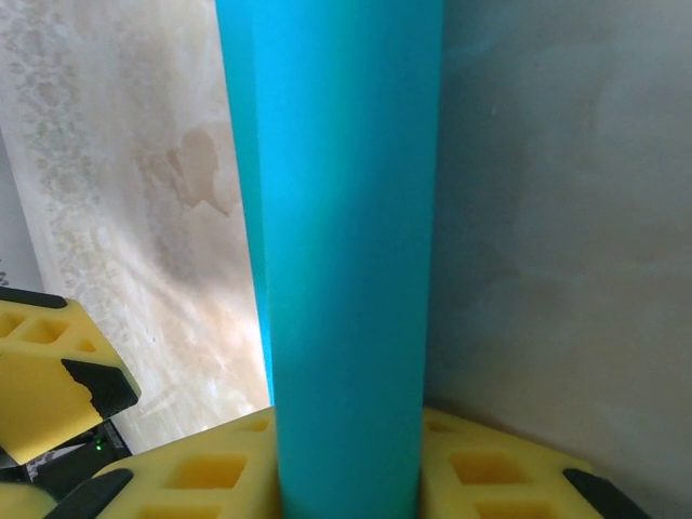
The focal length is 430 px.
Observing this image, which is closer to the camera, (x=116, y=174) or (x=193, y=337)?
(x=193, y=337)

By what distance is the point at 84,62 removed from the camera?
0.206 m

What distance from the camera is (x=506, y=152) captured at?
65 millimetres

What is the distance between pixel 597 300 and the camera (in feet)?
0.200

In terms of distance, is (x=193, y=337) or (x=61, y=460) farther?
(x=61, y=460)

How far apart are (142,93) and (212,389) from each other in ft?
0.412

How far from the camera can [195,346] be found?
0.190 m

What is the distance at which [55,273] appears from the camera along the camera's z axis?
471mm

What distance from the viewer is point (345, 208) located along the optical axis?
1.80 inches

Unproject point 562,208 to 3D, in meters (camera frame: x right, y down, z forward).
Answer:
(0.031, -0.008, 0.061)

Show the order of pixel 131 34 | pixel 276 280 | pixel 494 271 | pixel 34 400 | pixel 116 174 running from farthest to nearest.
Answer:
pixel 116 174 > pixel 131 34 > pixel 34 400 > pixel 494 271 > pixel 276 280

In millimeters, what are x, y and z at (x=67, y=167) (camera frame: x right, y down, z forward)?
(-194, -68, 294)

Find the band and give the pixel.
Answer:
(346, 238)

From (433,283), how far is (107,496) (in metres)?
0.062

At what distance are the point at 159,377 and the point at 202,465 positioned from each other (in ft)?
0.663

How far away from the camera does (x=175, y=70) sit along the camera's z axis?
0.453 ft

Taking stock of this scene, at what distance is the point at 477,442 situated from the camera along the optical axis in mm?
72

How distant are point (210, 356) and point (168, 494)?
126 mm
